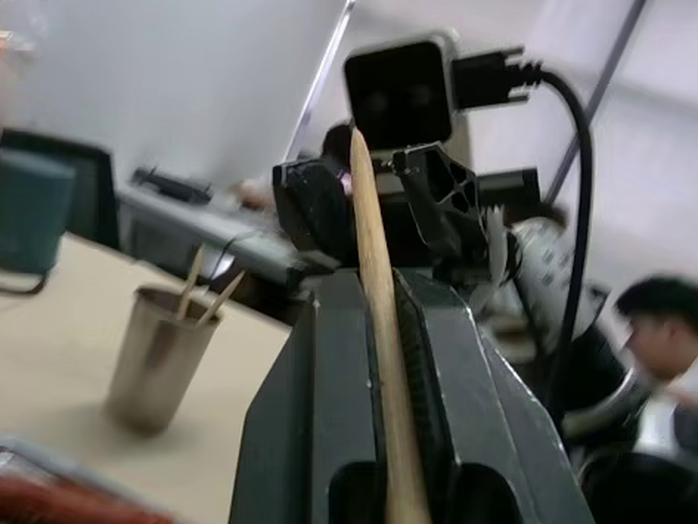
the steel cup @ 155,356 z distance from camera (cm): 39.0
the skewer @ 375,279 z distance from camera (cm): 9.5
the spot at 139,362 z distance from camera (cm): 39.0
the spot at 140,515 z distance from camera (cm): 27.8
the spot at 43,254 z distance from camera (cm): 58.1
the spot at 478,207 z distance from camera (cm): 20.5
